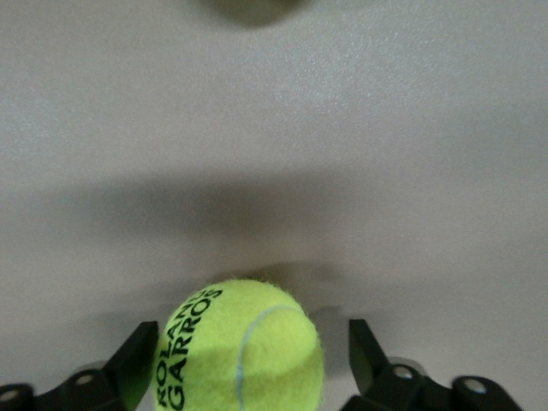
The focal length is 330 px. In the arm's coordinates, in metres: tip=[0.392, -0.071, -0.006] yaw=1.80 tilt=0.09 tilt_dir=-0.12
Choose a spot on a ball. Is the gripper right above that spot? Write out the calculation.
Ball: at (241, 351)
Going straight down, the gripper lands at: (254, 324)
Offset right in the picture ≈ -0.001 m
Offset up in the picture ≈ 0.020 m (as if seen from straight overhead; perspective puts the point's pixel below the landing spot)
Picture right, in the arm's axes = (cos(yaw), sin(yaw)) = (cos(1.80), sin(1.80)) = (-0.227, 0.974)
Picture up, in the arm's axes = (-sin(yaw), cos(yaw)) = (-0.974, -0.227)
Move = offset right · picture right + offset up · picture up = -0.001 · (-0.227, 0.974) + 0.020 · (-0.974, -0.227) = (-0.019, -0.006) m
New position = tip + move = (0.392, -0.071) + (-0.019, -0.006) = (0.373, -0.077) m
Distance to move = √((-0.019)² + (-0.006)²) = 0.01992 m
Lined up (within 0.02 m)? 0.01992 < 0.02, so yes
